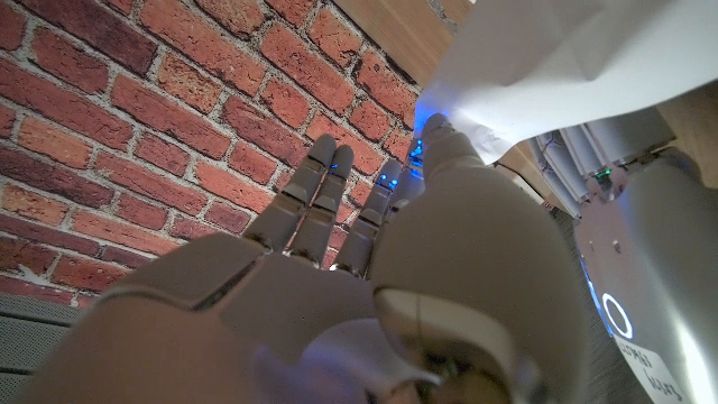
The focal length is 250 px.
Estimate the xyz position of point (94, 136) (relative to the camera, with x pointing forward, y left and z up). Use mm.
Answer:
(430, 463, 118)

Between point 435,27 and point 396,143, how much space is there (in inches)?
12.08

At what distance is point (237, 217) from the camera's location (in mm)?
563

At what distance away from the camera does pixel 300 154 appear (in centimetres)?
52.7

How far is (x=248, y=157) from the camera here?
505mm

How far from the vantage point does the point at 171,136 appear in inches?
17.99

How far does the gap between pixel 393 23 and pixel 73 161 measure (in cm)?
58.3

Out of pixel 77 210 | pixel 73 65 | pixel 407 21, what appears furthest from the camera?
pixel 77 210

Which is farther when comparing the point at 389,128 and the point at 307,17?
the point at 389,128

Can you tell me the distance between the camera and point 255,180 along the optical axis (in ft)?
1.740

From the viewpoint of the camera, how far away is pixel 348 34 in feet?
1.469

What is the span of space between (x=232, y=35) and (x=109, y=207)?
39.7cm

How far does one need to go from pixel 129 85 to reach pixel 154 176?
0.492 ft

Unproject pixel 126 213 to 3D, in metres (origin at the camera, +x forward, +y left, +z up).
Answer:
(0.507, 0.482, -0.006)

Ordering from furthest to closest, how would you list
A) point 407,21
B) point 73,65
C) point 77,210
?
point 77,210 > point 73,65 > point 407,21

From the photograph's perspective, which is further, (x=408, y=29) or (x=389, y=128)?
(x=389, y=128)

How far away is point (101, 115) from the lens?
16.46 inches

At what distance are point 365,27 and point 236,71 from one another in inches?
9.22

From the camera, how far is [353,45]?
458 mm

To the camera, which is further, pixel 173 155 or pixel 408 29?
pixel 173 155

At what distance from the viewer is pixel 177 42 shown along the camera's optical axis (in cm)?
39.8

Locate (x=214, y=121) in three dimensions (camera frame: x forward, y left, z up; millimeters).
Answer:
(462, 275, 152)

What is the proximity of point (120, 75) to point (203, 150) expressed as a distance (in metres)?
0.149
